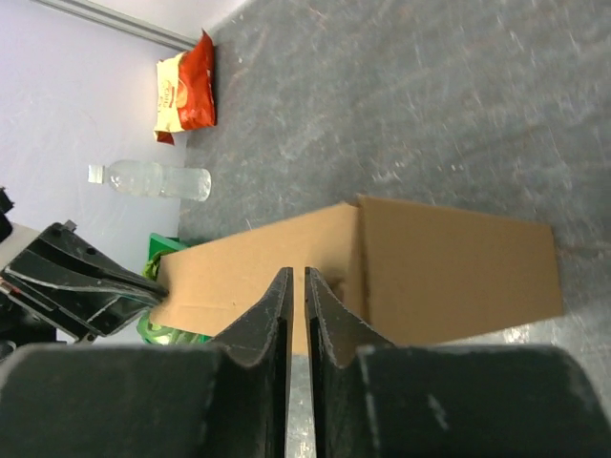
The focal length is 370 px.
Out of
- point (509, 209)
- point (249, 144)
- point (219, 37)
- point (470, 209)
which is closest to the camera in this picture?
point (509, 209)

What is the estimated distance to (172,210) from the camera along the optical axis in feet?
3.094

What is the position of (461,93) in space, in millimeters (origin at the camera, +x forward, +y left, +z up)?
(307, -131, 112)

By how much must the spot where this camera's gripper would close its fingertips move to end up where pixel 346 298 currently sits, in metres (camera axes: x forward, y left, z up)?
(-0.015, -0.017, -0.006)

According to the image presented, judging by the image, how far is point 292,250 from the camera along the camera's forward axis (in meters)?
0.169

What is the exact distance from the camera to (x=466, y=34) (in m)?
0.307

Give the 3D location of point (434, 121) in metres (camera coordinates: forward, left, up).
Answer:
(0.327, -0.115, 0.095)

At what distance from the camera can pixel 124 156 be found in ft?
2.845

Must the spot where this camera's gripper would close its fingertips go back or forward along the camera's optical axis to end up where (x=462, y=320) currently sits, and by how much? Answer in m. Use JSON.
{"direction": "forward", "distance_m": 0.020}

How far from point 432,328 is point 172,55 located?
3.136 ft

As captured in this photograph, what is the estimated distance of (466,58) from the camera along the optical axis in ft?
1.004

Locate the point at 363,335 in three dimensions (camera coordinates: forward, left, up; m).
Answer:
(0.082, -0.013, -0.023)

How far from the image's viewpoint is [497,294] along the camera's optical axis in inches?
7.52

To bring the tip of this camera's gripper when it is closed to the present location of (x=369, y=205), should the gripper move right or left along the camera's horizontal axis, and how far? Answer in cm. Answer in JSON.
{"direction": "right", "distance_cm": 2.8}

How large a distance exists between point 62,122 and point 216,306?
0.778 meters

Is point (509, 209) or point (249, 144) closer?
point (509, 209)

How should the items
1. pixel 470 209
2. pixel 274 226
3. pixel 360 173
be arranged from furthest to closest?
pixel 360 173, pixel 470 209, pixel 274 226

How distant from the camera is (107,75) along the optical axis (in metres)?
0.827

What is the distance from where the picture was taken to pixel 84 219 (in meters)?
0.830

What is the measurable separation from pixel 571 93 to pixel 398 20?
0.190 meters

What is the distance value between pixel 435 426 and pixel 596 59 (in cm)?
29.5

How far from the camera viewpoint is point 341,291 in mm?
137

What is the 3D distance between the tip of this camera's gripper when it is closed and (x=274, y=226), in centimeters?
4.4

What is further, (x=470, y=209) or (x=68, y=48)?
(x=68, y=48)

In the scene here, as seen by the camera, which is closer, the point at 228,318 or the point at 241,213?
the point at 228,318

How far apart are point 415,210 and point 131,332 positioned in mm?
926

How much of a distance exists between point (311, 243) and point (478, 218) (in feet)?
0.304
